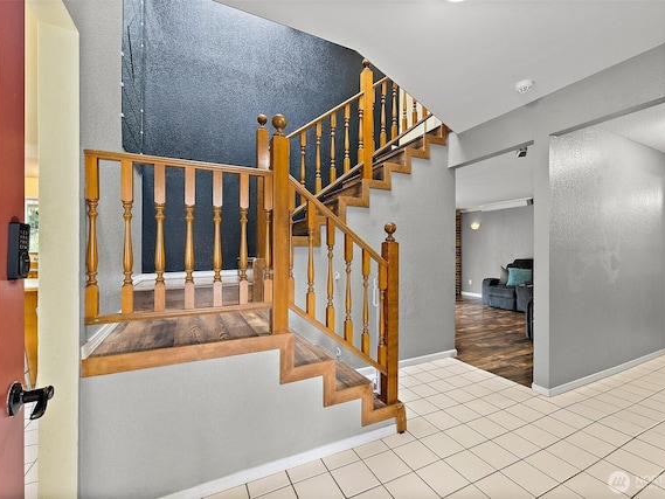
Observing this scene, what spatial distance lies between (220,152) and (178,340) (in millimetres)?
2722

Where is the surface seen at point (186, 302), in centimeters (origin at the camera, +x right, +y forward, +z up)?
(-78, 175, -28)

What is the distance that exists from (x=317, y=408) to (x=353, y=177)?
9.19 feet

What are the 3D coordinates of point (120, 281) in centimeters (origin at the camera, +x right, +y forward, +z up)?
(-150, 234, -22)

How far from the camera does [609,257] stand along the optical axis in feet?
10.8

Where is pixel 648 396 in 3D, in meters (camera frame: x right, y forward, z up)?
(2.83, 2.82, -1.32)

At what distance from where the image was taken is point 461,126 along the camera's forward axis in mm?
3432

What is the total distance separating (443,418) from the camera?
2.47 meters

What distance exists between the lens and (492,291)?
7.15m

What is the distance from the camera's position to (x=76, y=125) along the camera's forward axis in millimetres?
1461

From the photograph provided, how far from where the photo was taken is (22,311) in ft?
3.13

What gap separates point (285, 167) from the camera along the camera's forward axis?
6.33 feet

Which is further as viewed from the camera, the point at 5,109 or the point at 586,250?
the point at 586,250

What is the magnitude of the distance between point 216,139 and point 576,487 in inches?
172

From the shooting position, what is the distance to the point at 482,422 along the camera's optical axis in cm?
242

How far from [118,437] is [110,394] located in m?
0.21

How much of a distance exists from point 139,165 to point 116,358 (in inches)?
92.6

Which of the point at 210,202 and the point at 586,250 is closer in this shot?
the point at 586,250

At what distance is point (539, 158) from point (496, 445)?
2387mm

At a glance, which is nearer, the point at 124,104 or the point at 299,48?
the point at 124,104

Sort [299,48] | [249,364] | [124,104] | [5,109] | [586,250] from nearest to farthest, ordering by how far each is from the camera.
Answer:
[5,109], [249,364], [124,104], [586,250], [299,48]

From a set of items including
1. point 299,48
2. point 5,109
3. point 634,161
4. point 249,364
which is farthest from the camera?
point 299,48

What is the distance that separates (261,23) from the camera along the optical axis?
13.6 feet
